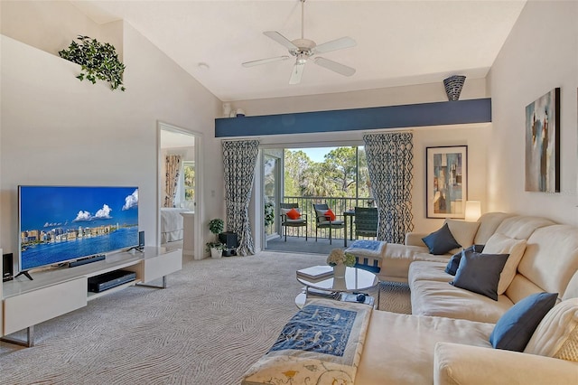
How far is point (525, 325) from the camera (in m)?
1.365
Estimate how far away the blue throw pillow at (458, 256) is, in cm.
281.1
